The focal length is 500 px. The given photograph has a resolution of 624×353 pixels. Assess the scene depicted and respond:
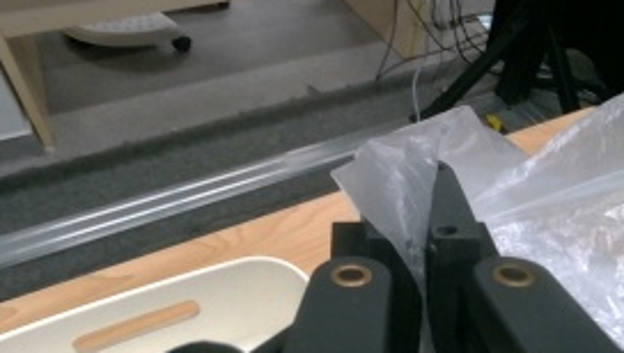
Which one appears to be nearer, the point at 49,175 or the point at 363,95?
the point at 49,175

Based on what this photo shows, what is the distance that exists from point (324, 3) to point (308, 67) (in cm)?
46.5

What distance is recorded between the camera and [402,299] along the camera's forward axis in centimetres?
8.2

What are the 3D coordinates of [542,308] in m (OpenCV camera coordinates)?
(0.030, 0.017, 0.062)

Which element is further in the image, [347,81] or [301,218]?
[347,81]

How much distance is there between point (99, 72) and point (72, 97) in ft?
0.459

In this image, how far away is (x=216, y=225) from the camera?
124.8cm

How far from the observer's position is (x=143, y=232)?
1.235 m

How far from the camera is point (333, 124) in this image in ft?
4.886

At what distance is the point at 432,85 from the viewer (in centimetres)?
163.3

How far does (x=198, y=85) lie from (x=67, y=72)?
1.380 feet

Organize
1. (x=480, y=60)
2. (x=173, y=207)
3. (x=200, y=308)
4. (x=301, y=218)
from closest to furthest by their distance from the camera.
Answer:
(x=200, y=308)
(x=301, y=218)
(x=173, y=207)
(x=480, y=60)

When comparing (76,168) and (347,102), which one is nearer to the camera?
(76,168)

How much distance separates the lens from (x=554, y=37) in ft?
4.607

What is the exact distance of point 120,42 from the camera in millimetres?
1634

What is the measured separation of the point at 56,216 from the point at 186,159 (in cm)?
33.9

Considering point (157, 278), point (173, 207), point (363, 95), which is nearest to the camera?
point (157, 278)

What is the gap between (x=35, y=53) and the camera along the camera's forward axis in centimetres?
161.8

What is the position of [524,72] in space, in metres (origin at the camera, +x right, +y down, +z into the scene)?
(0.670, -0.329, 1.514)

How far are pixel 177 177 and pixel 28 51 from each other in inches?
24.24

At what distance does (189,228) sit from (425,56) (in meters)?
1.028

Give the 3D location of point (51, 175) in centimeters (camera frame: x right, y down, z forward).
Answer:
(-66.7, -0.3, 133.5)

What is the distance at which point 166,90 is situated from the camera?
1580mm
